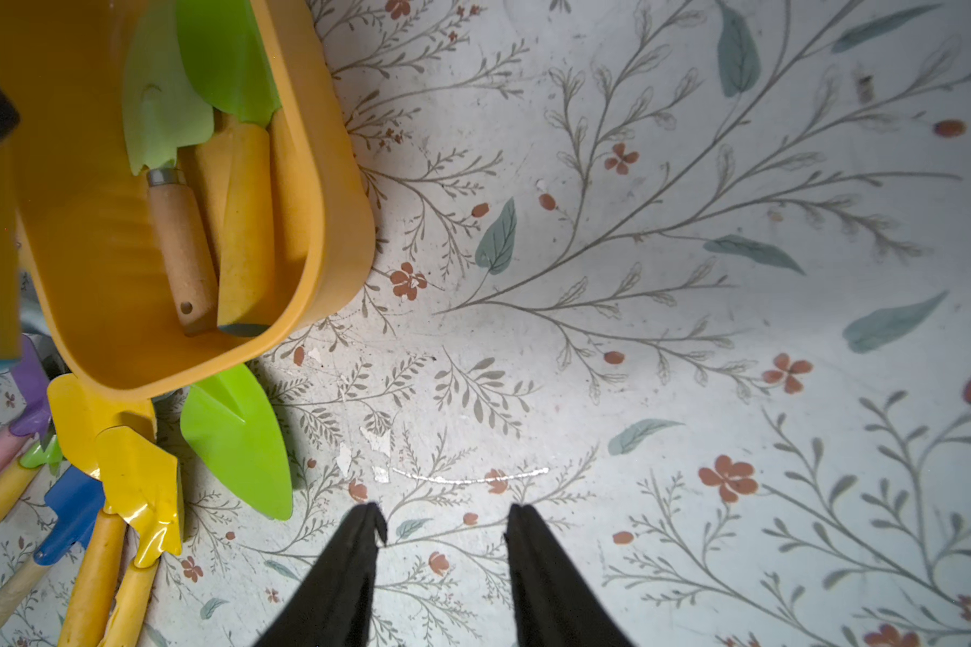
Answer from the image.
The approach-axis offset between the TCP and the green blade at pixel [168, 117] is 0.169 metres.
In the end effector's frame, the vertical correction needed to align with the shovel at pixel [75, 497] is 0.153 metres down.
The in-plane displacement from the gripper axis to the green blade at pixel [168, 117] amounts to 0.160 metres to the left and 0.090 metres up.
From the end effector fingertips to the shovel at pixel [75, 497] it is 0.348 metres.
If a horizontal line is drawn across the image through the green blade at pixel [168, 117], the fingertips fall below it.
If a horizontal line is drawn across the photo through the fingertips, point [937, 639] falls below it.
